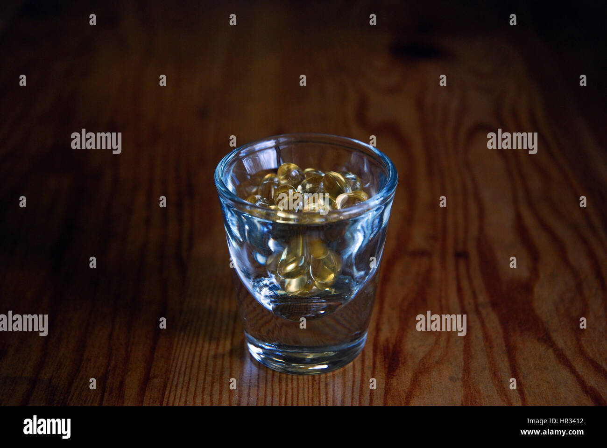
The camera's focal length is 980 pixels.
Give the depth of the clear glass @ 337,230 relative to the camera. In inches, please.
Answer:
10.2 in
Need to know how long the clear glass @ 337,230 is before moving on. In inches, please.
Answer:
2.6 in
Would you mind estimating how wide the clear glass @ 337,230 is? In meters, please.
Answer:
0.043 m
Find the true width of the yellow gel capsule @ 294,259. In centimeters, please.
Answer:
0.8 cm
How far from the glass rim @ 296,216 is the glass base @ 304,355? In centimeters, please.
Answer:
4.7 cm
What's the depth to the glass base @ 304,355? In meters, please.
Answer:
0.279 m
